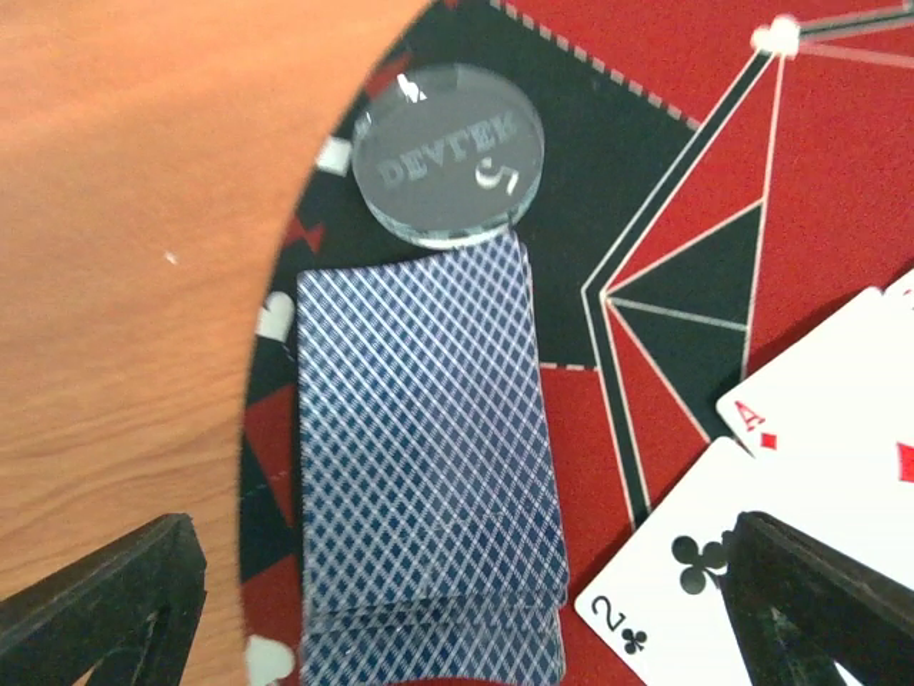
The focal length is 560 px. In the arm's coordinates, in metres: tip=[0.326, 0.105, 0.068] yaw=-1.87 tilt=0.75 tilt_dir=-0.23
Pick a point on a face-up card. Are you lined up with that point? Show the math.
Face-up card: at (654, 606)
Going straight down, the gripper lands at: (470, 542)
Offset right in the image ≈ 0.046 m
Offset up in the image ≈ -0.016 m
Image right, in the arm's axes = (cos(yaw), sin(yaw)) = (cos(-1.87), sin(-1.87)) = (-0.295, -0.956)
Image up, in the arm's axes = (-sin(yaw), cos(yaw)) = (0.956, -0.295)
Move = offset right * image right + offset up * image up = 0.046 * (-0.295, -0.956) + (-0.016) * (0.956, -0.295) = (-0.029, -0.039) m
Goal = tip + move = (0.326, 0.105) + (-0.029, -0.039) = (0.297, 0.066) m
Distance to move = sqrt((-0.029)^2 + (-0.039)^2) = 0.049 m
Lined up (within 0.02 m)? 0.049 >= 0.02, so no
